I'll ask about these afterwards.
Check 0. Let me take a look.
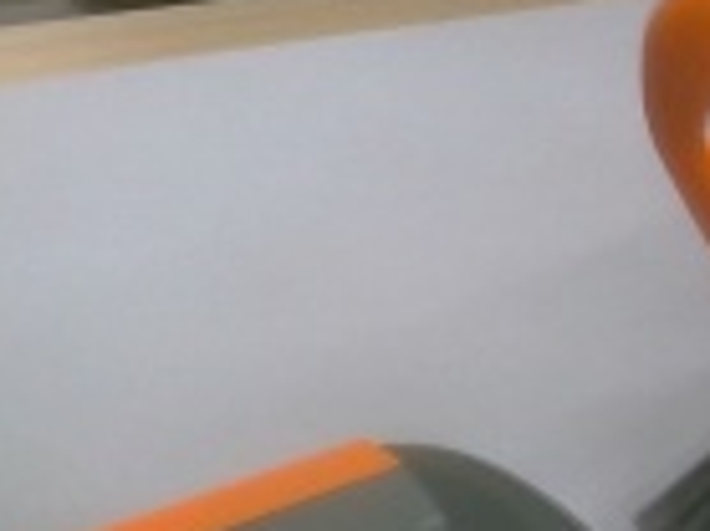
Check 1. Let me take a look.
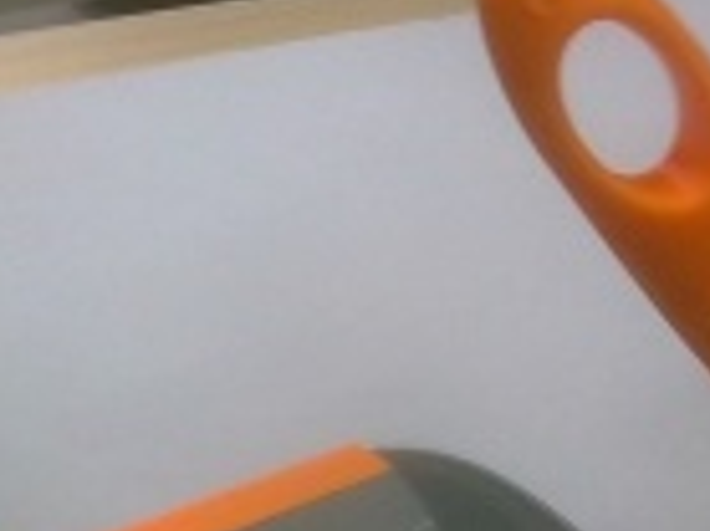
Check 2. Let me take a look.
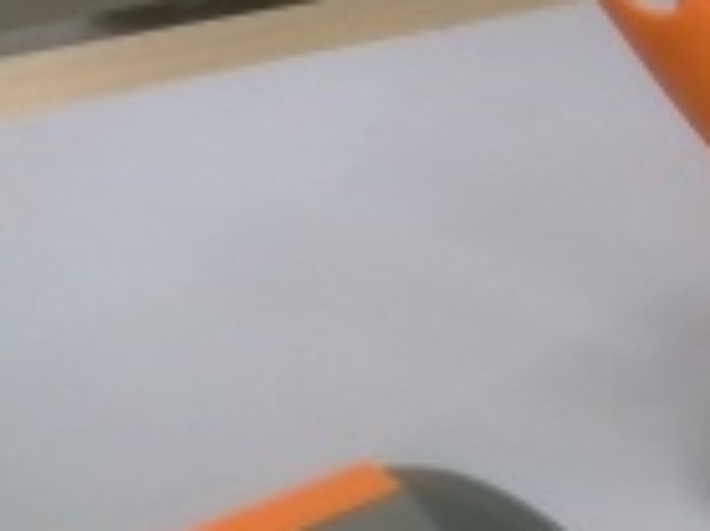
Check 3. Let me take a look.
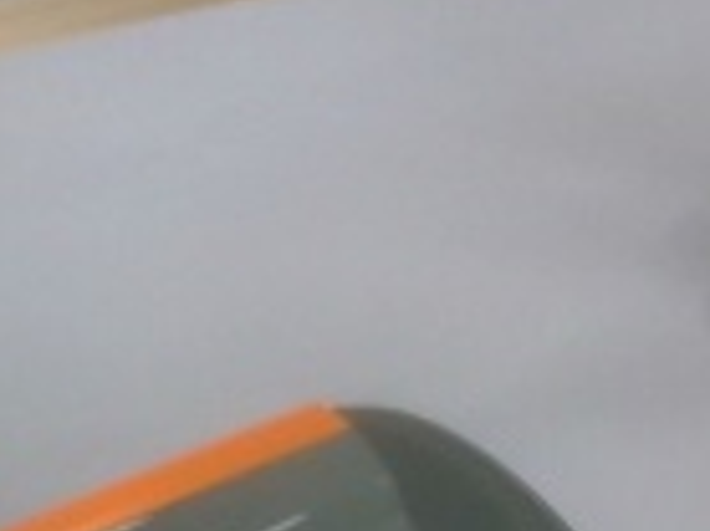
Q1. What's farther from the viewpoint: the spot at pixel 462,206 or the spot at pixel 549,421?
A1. The spot at pixel 462,206.

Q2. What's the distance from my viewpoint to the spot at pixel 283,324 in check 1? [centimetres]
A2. 30.5 cm.

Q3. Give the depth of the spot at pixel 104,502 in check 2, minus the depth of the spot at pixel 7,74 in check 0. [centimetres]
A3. -20.8 cm.

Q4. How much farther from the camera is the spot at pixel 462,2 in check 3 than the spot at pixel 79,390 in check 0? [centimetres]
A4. 22.1 cm.

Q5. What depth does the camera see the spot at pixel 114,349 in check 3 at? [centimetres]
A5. 27.8 cm.

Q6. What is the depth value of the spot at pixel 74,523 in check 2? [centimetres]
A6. 23.9 cm.

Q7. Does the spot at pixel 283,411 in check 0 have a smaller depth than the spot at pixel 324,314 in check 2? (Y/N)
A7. Y.

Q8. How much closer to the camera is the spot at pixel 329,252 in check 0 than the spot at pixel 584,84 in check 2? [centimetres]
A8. 14.9 cm.

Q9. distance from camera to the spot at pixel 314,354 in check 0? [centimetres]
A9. 29.3 cm.

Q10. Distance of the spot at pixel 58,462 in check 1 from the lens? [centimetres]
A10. 24.8 cm.

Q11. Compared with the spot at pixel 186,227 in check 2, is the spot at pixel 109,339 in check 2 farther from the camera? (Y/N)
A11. N.

